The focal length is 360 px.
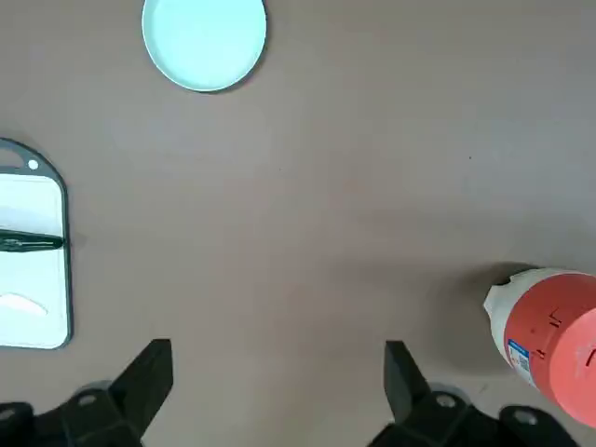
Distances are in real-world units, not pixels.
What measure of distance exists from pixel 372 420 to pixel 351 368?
10.9 centimetres

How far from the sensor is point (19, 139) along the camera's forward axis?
1.945 feet

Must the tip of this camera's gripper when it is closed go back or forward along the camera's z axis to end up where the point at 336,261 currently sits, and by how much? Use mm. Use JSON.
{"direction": "forward", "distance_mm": 448}

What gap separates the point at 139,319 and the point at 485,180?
63.0 cm

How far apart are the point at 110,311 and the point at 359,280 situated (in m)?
0.44

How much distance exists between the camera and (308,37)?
1.808ft

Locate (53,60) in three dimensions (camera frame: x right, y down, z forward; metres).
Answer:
(-0.392, -0.269, 0.571)

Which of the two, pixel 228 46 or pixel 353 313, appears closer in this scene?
pixel 228 46

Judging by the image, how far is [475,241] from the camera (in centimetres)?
59.0

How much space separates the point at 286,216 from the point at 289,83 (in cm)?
21.0

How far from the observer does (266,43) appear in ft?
1.82

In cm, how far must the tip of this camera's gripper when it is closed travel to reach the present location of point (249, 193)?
45.5

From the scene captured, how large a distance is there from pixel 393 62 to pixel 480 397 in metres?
0.58

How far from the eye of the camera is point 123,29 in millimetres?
560

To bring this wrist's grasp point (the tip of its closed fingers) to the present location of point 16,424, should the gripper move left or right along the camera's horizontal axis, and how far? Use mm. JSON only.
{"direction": "left", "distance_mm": 62}

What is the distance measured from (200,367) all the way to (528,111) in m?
0.69

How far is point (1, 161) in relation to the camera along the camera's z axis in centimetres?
59.7

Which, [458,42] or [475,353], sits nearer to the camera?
[458,42]

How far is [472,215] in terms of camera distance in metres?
0.58

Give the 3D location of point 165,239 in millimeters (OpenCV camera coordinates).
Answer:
(-227, 19, 609)

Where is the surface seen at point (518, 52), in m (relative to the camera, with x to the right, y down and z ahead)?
(0.332, -0.267, 0.543)

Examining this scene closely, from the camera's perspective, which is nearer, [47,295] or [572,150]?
[572,150]

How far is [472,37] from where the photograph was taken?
0.54 metres

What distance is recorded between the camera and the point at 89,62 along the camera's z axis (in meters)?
0.57

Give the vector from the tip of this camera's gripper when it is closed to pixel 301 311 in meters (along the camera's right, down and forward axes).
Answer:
(0.011, 0.091, 0.463)
